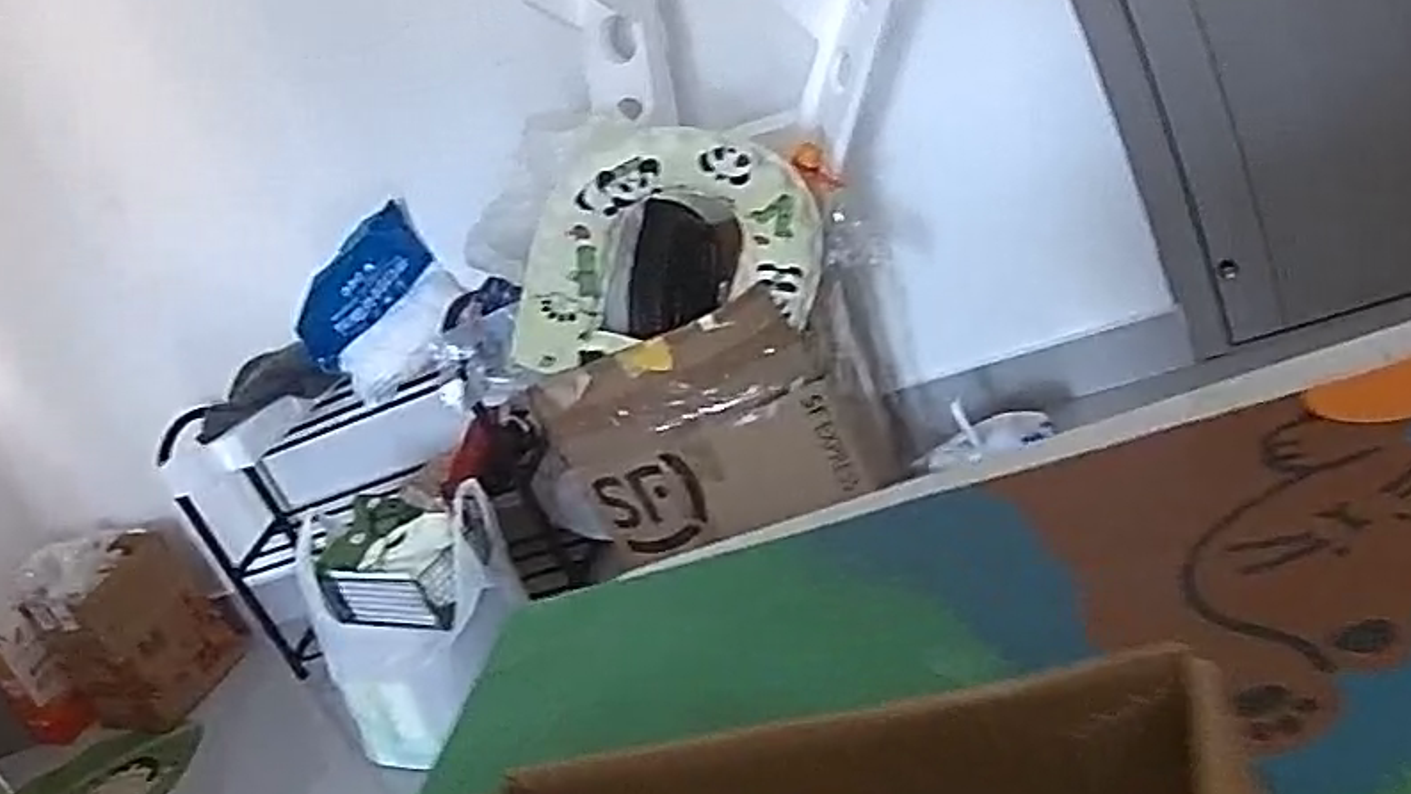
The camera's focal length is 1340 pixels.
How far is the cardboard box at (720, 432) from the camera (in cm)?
181.2
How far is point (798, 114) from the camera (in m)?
1.692
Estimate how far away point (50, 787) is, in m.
2.431
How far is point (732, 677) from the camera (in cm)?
46.9
